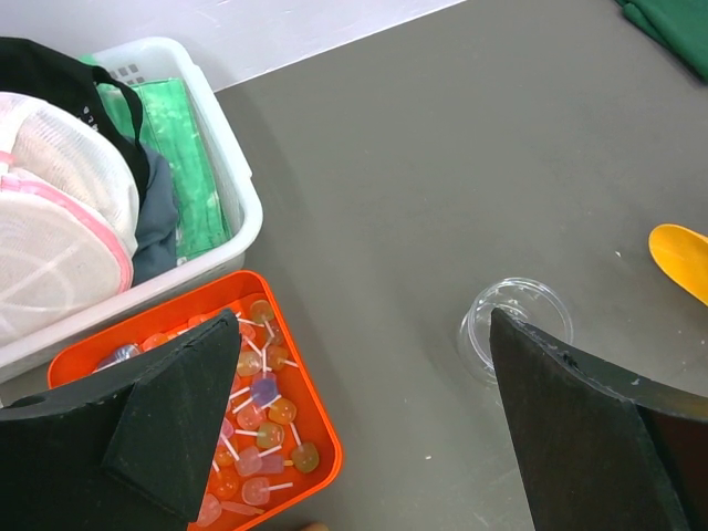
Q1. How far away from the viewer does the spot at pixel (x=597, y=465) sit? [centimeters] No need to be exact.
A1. 8 cm.

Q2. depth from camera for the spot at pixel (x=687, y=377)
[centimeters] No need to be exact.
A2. 38 cm.

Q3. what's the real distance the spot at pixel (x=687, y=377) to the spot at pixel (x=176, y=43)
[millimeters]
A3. Just about 568 mm.

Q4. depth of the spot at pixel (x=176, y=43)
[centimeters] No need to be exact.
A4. That's 42 cm.

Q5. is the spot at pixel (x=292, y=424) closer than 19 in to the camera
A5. Yes

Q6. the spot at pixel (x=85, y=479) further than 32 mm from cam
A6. Yes

